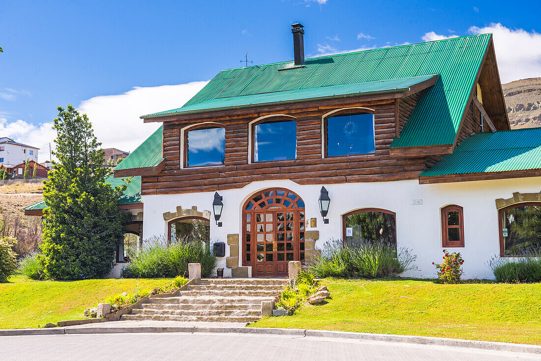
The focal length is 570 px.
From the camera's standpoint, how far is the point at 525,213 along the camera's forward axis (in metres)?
15.8

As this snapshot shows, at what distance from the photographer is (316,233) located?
18.0 meters

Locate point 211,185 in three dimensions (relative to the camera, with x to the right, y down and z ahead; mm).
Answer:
(-2012, 160, 19531)

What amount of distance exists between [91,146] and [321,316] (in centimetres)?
1248

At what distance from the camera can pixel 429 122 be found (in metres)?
18.0

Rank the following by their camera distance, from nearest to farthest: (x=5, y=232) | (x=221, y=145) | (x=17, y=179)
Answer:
(x=221, y=145), (x=5, y=232), (x=17, y=179)

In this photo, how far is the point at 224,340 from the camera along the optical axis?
11109 mm

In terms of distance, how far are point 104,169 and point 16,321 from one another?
7974 millimetres

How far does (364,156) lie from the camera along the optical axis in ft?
58.0

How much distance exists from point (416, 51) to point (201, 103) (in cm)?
858

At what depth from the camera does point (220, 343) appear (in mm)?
10680

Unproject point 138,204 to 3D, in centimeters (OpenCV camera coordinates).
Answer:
(-494, 91, 2142)

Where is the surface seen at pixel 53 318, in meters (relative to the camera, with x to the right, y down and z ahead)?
(-5.68, 3.63, 14.96)

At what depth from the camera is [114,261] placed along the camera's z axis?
21359 millimetres

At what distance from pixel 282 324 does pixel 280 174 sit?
287 inches

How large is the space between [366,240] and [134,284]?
7233 millimetres

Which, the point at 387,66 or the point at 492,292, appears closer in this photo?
the point at 492,292

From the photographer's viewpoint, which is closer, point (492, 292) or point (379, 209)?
point (492, 292)

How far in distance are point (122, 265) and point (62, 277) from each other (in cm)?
213

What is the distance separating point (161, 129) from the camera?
2458cm

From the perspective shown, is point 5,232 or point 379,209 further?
point 5,232

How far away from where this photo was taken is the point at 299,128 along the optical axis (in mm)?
18625

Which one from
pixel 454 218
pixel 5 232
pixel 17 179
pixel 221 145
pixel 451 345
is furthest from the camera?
pixel 17 179
